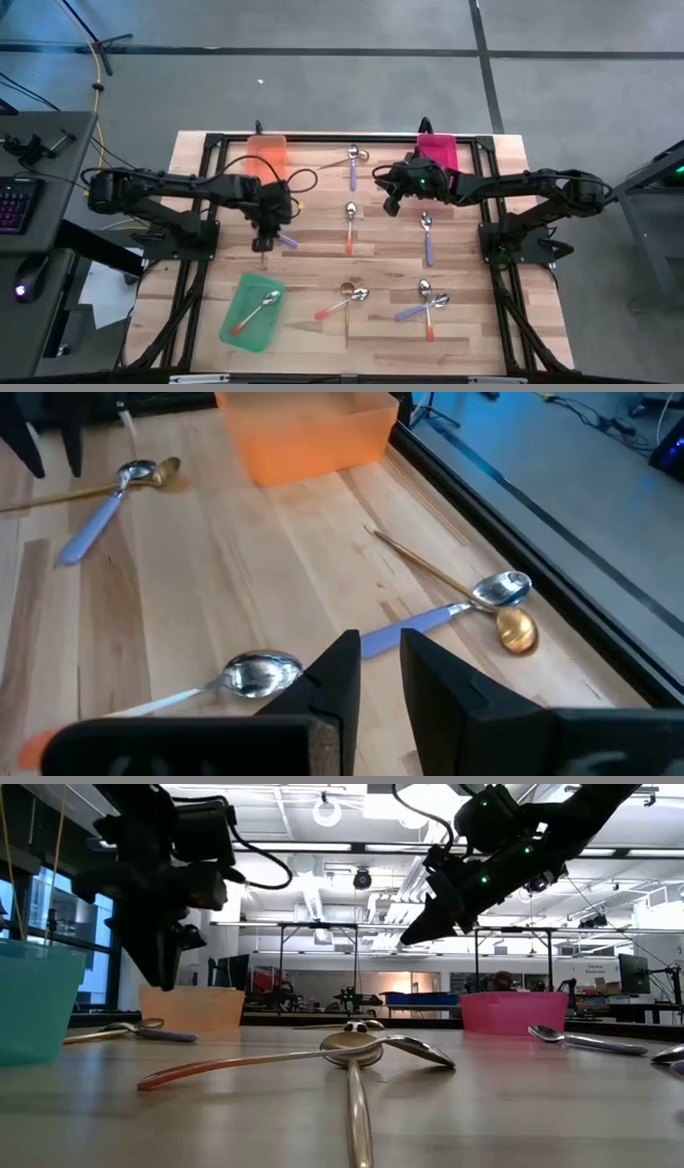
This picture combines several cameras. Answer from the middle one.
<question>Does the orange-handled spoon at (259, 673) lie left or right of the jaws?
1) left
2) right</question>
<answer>1) left</answer>
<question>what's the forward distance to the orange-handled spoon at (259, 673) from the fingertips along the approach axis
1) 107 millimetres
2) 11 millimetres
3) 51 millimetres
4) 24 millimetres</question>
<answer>1) 107 millimetres</answer>
